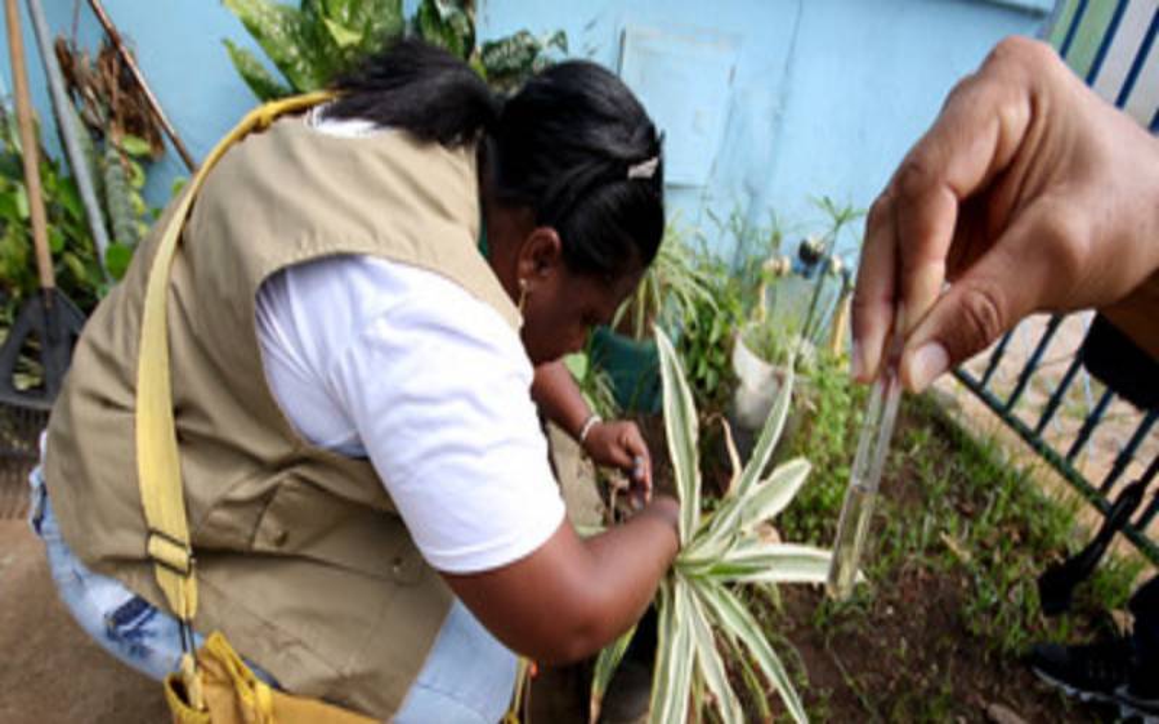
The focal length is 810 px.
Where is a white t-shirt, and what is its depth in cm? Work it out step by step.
Location: (417, 400)
Edge pixels: (300, 265), (539, 543)
Size in the image = √((539 − 300)² + (543 − 265)²) = 367 px
Real size ≈ 31.6 cm
Depth = focal length × real size / size in the image = 810 × 31.6 / 367 = 69.7 cm
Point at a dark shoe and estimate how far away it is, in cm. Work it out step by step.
Location: (1085, 668)
Edge pixels: (1027, 662), (1130, 669)
Size in the image = √((1130 − 1027)² + (669 − 662)²) = 103 px
Real size ≈ 16.9 cm
Depth = focal length × real size / size in the image = 810 × 16.9 / 103 = 132.9 cm
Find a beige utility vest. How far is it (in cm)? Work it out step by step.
Location: (232, 430)
Edge pixels: (254, 661), (297, 118)
Size in the image = √((297 − 254)² + (661 − 118)²) = 545 px
Real size ≈ 53.8 cm
Depth = focal length × real size / size in the image = 810 × 53.8 / 545 = 80.0 cm
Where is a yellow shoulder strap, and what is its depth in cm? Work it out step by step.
Location: (158, 387)
Edge pixels: (171, 608), (249, 113)
Size in the image = √((249 − 171)² + (608 − 113)²) = 501 px
Real size ≈ 48.7 cm
Depth = focal length × real size / size in the image = 810 × 48.7 / 501 = 78.7 cm
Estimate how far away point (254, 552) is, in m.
0.84
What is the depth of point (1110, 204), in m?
0.56
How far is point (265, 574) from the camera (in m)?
0.84
